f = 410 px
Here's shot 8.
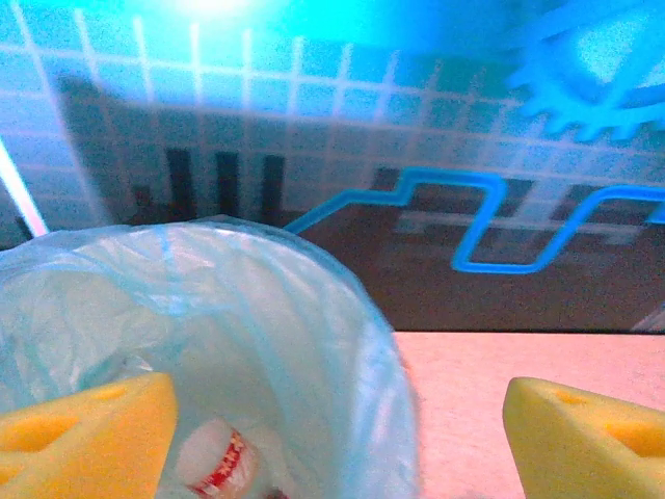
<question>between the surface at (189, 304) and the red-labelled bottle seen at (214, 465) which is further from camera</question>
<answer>the red-labelled bottle seen at (214, 465)</answer>
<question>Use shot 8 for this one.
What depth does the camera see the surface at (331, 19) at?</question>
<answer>about 289 mm</answer>
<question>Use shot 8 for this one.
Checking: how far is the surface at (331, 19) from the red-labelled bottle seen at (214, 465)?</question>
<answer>about 380 mm</answer>
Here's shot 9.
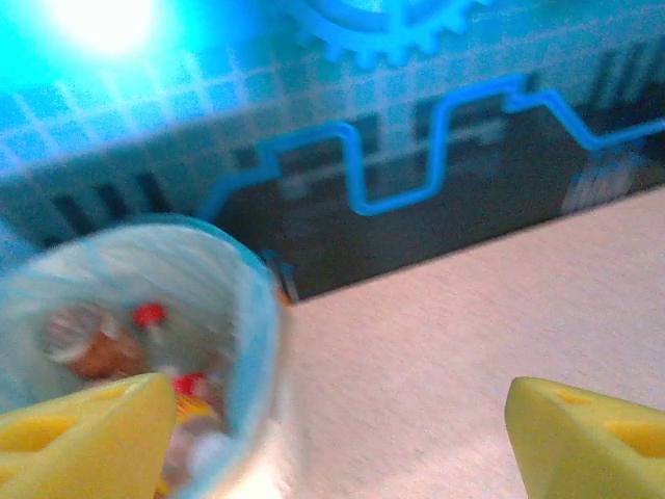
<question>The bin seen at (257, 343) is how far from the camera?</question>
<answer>about 266 mm</answer>
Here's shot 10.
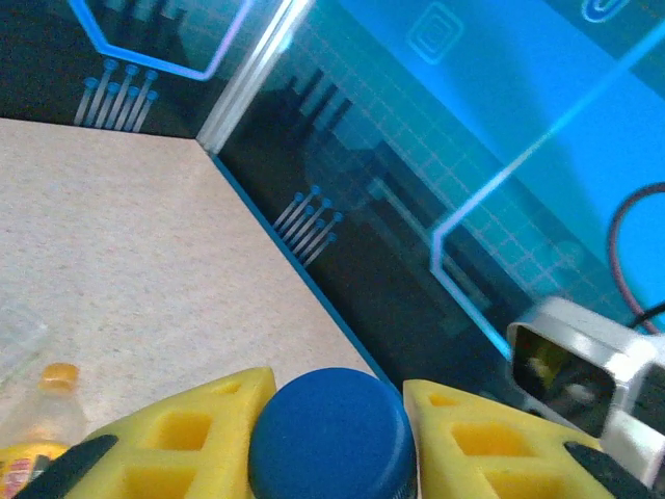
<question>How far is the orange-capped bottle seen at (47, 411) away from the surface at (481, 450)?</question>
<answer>about 400 mm</answer>
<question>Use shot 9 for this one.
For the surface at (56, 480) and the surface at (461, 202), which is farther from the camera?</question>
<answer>the surface at (461, 202)</answer>
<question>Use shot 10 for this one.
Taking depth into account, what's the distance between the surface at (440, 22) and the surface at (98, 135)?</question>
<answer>about 608 mm</answer>
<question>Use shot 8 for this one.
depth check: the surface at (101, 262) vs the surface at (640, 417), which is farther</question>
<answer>the surface at (101, 262)</answer>
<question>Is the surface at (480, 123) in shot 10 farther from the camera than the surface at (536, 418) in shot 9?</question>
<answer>yes</answer>
